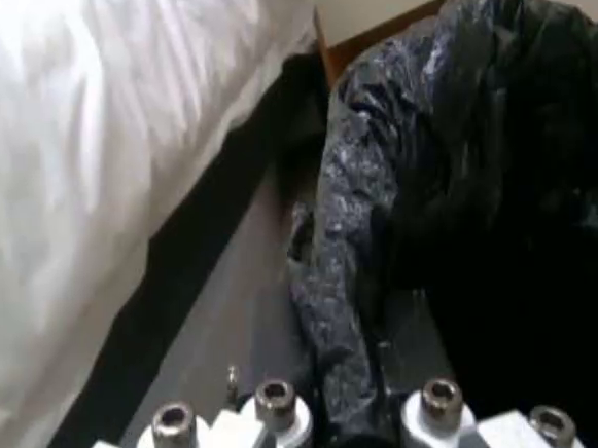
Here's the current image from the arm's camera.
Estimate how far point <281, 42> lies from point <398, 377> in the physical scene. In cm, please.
89.9
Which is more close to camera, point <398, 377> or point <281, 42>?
point <398, 377>
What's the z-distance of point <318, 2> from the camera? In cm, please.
109.8
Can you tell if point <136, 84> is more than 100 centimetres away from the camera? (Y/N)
N.
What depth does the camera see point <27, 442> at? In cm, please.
39.4
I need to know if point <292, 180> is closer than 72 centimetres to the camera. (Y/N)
N.
